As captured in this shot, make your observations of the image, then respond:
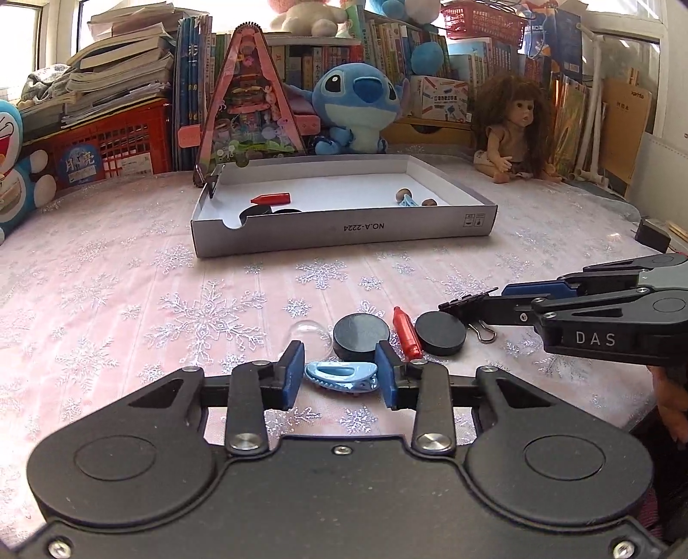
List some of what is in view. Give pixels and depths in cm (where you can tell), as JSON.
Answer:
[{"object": "pink triangular toy house", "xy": [250, 107], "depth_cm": 42.0}, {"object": "blue hair clip", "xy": [342, 374], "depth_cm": 15.5}, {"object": "doll", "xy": [514, 128], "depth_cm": 54.1}, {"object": "white box tray", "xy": [344, 227], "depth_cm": 27.4}, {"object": "clear dome", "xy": [308, 336]}, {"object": "red crayon", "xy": [271, 198]}]

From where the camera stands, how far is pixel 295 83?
55.0cm

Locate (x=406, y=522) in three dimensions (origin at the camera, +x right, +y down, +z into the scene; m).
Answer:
(0.010, 0.040, 0.039)

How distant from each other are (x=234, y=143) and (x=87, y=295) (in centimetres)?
31.7

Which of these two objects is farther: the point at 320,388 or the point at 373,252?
the point at 373,252

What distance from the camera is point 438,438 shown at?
61 mm

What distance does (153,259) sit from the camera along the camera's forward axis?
10.01 inches

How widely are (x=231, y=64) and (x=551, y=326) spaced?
0.467 meters

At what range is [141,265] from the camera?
244 millimetres

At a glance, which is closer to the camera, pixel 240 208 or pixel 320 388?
pixel 320 388

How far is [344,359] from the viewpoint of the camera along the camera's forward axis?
17.4cm

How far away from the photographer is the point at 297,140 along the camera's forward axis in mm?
455

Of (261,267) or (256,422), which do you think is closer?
(256,422)

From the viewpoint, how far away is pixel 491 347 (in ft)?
0.612

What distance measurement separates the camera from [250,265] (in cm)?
25.3

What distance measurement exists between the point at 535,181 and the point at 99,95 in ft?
2.757

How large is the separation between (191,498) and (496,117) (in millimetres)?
689

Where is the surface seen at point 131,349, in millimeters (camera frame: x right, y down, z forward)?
(-132, 49, 167)
